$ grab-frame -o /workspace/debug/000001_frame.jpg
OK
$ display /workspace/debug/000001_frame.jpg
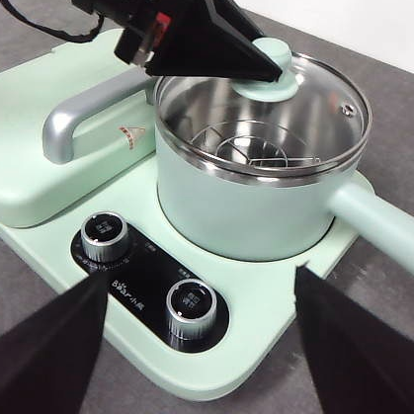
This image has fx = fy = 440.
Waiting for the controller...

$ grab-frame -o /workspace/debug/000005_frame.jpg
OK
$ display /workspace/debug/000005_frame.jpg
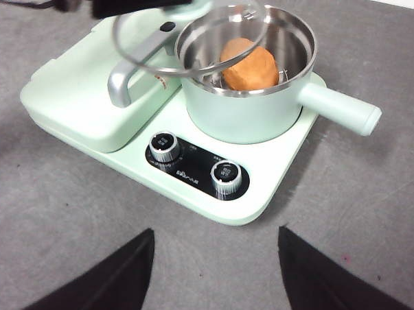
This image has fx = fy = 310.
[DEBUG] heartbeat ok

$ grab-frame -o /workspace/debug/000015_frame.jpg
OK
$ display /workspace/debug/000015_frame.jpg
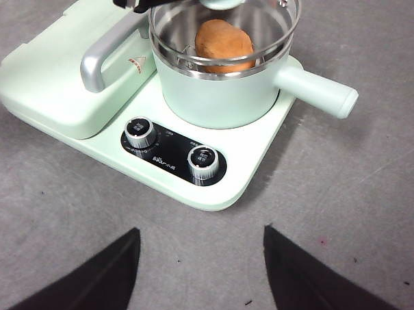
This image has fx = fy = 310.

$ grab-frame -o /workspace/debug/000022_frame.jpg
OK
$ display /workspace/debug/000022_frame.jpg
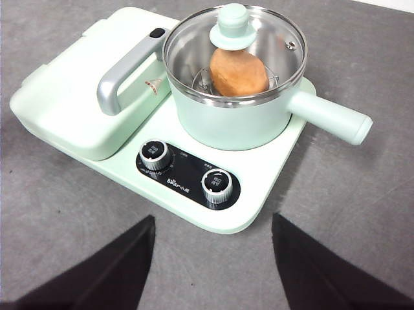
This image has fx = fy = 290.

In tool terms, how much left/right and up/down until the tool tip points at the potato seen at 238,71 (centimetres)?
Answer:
Right 2.8 cm / up 4.1 cm
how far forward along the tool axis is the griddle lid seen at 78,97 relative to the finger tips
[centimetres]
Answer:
About 27.0 cm
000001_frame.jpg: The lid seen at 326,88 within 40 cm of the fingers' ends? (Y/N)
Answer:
Y
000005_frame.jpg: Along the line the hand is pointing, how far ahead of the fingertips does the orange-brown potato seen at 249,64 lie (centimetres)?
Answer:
About 24.7 cm
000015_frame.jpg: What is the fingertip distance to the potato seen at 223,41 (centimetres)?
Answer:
About 26.1 cm
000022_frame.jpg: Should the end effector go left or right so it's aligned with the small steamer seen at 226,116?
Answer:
Right
